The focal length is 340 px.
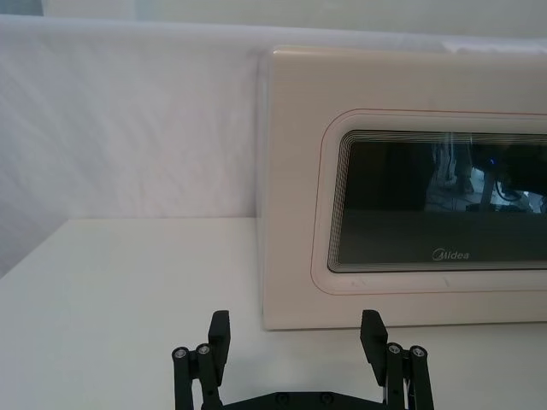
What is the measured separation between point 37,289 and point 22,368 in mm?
113

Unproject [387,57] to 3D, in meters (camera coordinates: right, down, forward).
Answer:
(0.074, -0.099, 0.225)

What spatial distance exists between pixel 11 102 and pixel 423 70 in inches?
21.16

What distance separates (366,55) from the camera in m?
0.22

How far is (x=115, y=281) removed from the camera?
410 millimetres

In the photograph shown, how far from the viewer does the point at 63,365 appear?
0.30 meters

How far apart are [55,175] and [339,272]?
47.2cm

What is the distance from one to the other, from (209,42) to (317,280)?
364 mm

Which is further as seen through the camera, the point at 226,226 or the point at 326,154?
the point at 226,226

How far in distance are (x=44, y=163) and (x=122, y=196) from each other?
0.398ft

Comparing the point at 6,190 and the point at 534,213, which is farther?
the point at 6,190

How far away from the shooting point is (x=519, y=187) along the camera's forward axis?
0.912 feet

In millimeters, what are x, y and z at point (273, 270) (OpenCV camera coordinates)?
(-3, 55, 288)

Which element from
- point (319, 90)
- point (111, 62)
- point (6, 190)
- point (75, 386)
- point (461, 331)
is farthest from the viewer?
point (6, 190)

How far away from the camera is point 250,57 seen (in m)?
0.48

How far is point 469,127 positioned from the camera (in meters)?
0.25

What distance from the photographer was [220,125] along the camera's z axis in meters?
0.52

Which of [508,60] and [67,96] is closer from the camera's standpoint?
[508,60]

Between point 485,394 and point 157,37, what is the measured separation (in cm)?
54.0

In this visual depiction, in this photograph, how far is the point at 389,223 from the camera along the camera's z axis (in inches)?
11.09

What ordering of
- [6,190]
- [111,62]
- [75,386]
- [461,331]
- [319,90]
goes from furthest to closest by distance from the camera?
1. [6,190]
2. [111,62]
3. [461,331]
4. [75,386]
5. [319,90]

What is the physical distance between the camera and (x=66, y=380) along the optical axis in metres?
0.29

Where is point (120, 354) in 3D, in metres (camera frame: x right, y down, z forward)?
(-0.146, 0.140, 0.315)
